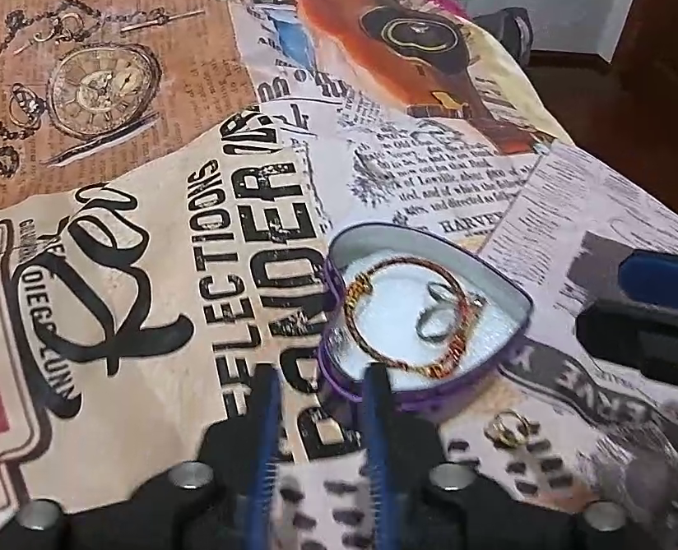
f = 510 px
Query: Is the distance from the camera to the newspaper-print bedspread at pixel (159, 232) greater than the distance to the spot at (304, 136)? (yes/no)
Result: no
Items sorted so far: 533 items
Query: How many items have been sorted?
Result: 533 items have been sorted so far.
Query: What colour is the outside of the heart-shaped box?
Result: Purple
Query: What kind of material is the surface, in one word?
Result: Fabric
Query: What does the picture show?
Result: A gripper reaches toward an open heart-shaped box holding a bangle and a ring, with more jewellery beside it on a printed fabric.
